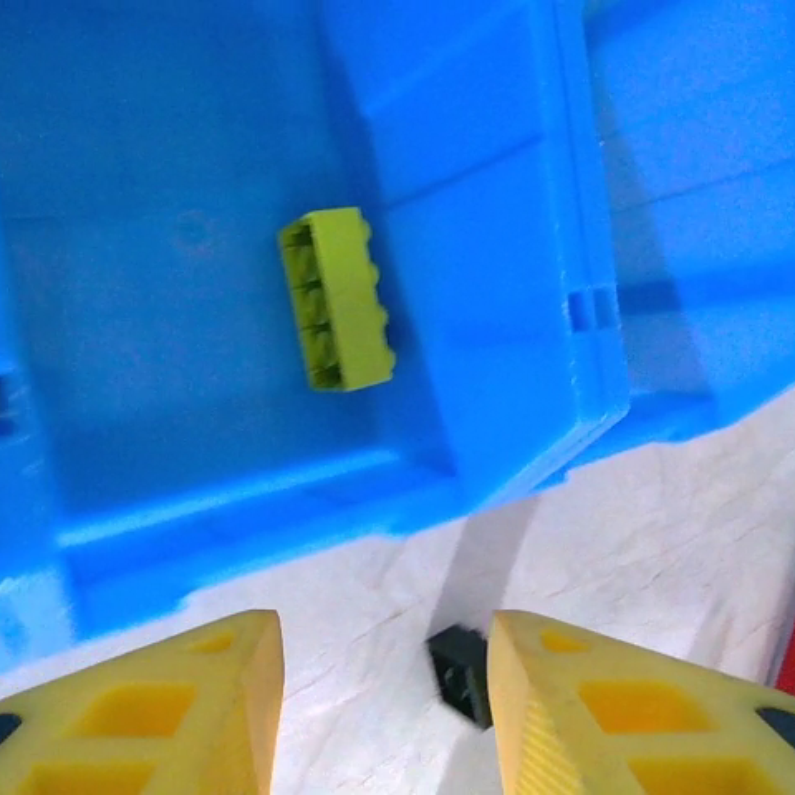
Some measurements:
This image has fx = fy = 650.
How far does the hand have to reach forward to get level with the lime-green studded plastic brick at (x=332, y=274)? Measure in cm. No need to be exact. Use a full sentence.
The axial distance from the jaws to the lime-green studded plastic brick at (x=332, y=274) is 16 cm.
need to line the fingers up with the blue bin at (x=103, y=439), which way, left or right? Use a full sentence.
Aligning the TCP with the blue bin at (x=103, y=439) requires a shift to the left.
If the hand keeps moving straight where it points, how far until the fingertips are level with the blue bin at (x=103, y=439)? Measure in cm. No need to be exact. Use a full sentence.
In the pointing direction, the distance still to close between the jaws and the blue bin at (x=103, y=439) is 12 cm.
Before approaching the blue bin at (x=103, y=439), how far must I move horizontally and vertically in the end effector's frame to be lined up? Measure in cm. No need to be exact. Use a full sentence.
Aligning the claw with the blue bin at (x=103, y=439) in the gripper's frame takes 9 cm to the left and 4 cm down.
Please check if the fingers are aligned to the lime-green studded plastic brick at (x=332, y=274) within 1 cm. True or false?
False
